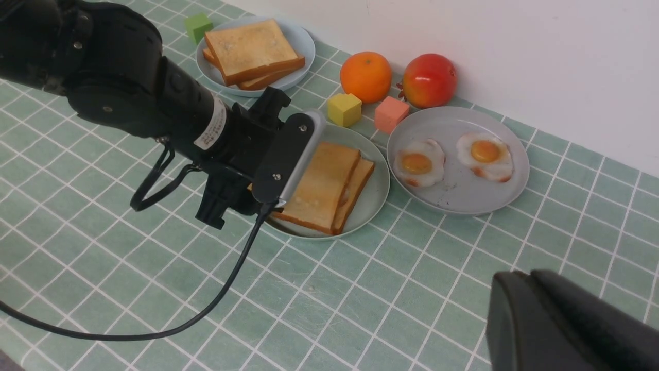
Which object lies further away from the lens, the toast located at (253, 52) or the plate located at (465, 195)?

Farther: the toast

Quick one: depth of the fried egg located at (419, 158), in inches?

Approximately 24.6 inches.

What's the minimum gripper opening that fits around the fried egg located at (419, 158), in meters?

My estimate is 0.071 meters.

